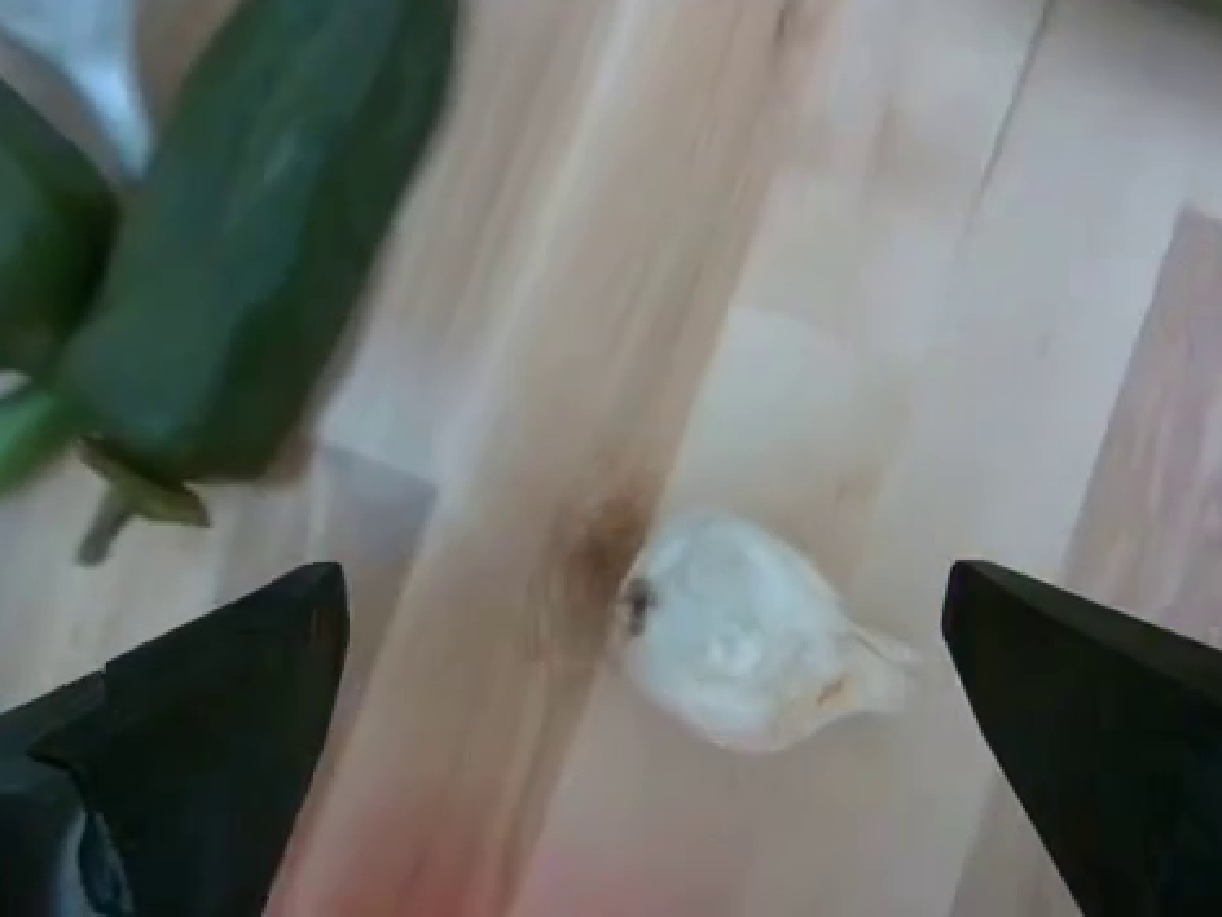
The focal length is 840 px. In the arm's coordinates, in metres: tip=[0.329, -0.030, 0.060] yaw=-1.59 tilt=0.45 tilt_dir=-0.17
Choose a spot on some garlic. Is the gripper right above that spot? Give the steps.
Garlic: at (744, 648)
Spot straight below the gripper: (598, 582)
Offset right in the picture ≈ 0.020 m
Offset up in the picture ≈ -0.010 m
Picture right, in the arm's axes = (cos(yaw), sin(yaw)) = (cos(-1.59), sin(-1.59)) = (-0.019, -1.000)
Picture up, in the arm's axes = (-sin(yaw), cos(yaw)) = (1.000, -0.019)
Move = offset right × picture right + offset up × picture up = 0.020 × (-0.019, -1.000) + (-0.010) × (1.000, -0.019) = (-0.010, -0.020) m
Target = tip + move = (0.329, -0.030) + (-0.010, -0.020) = (0.319, -0.050) m
Length of the move = √((-0.010)² + (-0.020)²) = 0.022 m
Lined up (within 0.02 m)? 0.022 ≥ 0.02, so no
